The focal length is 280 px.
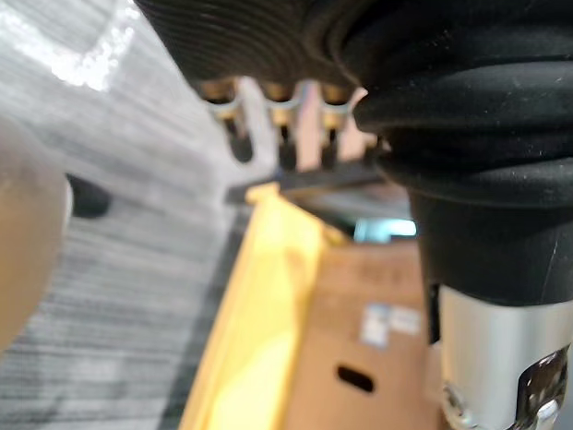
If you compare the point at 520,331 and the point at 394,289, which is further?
the point at 394,289

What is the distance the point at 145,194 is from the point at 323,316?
44.7 cm

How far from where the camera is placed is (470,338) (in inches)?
4.32

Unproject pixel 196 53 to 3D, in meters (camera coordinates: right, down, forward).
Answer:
(-0.026, -0.047, 0.084)

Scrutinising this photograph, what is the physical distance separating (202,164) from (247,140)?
1.779 feet

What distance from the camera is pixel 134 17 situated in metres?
0.603

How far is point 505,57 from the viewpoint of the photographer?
6.4cm

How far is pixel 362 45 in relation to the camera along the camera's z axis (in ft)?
0.209

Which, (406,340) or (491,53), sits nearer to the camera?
(491,53)

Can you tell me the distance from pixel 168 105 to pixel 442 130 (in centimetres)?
68.0

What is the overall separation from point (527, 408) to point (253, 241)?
44.2cm

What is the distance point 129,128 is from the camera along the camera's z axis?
23.02 inches

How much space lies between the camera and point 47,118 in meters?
0.508

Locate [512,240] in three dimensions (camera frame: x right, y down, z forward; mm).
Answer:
(74, 8, 89)

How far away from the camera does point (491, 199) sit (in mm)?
70

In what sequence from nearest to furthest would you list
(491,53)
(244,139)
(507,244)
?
(491,53)
(507,244)
(244,139)

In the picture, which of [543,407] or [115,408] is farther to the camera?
[115,408]

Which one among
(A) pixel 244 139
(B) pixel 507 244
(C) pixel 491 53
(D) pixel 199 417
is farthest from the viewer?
(D) pixel 199 417

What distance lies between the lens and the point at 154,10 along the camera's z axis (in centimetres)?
9.0

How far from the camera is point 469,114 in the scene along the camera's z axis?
2.18 inches

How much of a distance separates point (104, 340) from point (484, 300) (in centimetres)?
63.0

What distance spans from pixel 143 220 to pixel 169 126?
0.212m

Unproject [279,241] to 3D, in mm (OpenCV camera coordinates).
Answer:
(-14, 52, 554)
